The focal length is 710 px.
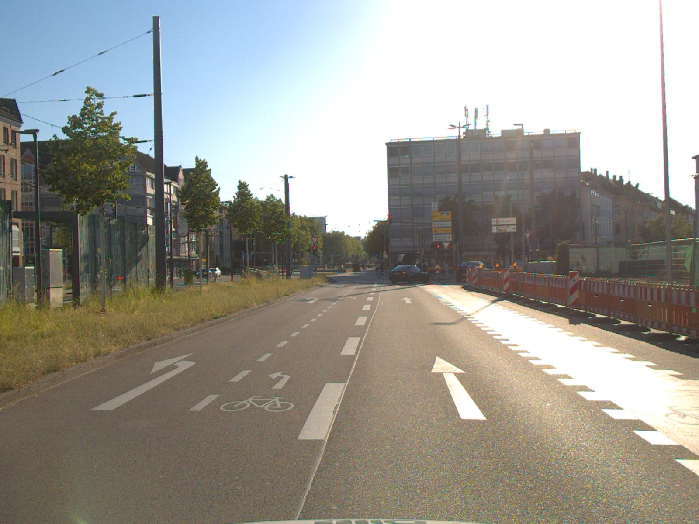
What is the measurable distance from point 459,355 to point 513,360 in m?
0.97

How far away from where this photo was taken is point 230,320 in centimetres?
1956

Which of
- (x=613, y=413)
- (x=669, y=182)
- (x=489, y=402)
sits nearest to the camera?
(x=613, y=413)

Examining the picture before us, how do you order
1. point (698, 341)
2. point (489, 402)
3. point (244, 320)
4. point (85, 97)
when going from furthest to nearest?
point (244, 320) > point (85, 97) > point (698, 341) > point (489, 402)

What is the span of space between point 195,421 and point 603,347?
895 centimetres

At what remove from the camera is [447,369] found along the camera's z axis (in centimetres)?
1055

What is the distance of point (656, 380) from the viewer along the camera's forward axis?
30.9 feet

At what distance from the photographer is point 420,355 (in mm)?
12091

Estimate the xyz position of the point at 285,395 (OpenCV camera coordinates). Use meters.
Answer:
(-0.76, 1.51, 8.39)

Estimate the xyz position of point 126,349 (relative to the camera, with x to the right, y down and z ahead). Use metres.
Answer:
(-3.80, 1.43, 11.93)

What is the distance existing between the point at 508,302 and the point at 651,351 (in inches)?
591

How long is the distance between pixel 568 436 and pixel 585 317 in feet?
48.0

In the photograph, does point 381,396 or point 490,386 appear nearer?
point 381,396

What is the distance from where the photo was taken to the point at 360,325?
18.0 metres

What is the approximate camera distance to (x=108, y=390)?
8767mm

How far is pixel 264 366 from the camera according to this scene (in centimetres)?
1081

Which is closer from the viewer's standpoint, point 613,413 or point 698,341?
point 613,413

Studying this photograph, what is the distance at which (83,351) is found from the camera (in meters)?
11.3

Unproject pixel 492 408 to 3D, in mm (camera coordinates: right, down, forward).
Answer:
(1548, 1514, 7681)

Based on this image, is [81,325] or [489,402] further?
[81,325]

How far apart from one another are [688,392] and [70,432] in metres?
6.97

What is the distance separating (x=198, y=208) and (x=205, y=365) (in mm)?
18298

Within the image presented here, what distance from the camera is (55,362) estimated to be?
10.1 meters
